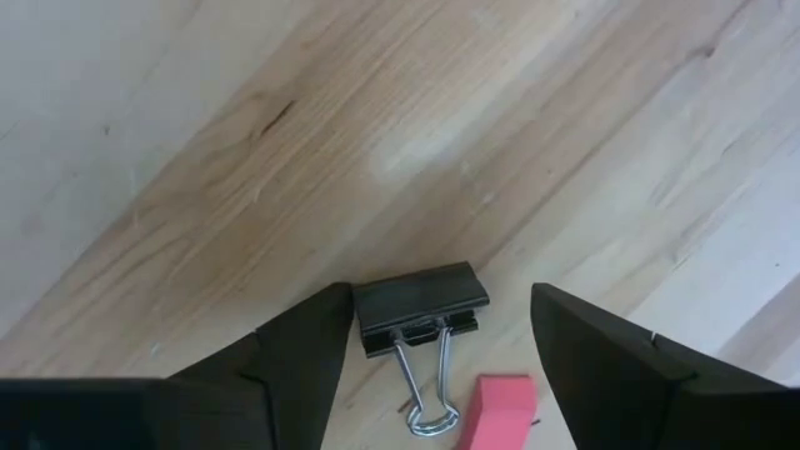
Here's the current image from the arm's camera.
Q: How far is the fingertip position from the pink eraser located at x=501, y=413? Tell me briefly.
A: 3.6 cm.
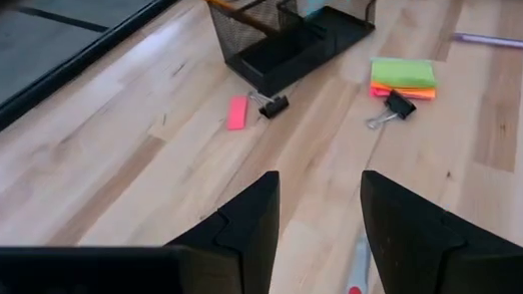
Q: How far is the fingertip position from the black binder clip located at x=401, y=106? Tell me briefly.
A: 29.1 cm.
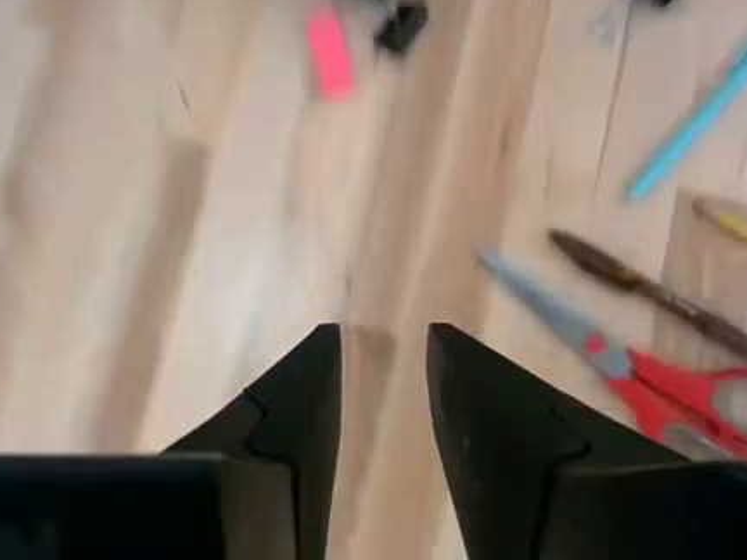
Q: How far is the fingertip position from the yellow pencil located at x=734, y=225? Tell me briefly.
A: 28.5 cm.
